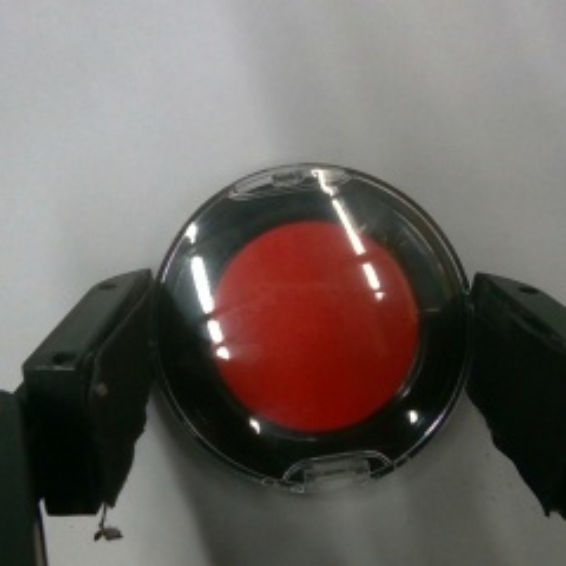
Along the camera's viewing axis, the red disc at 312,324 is three inches out.
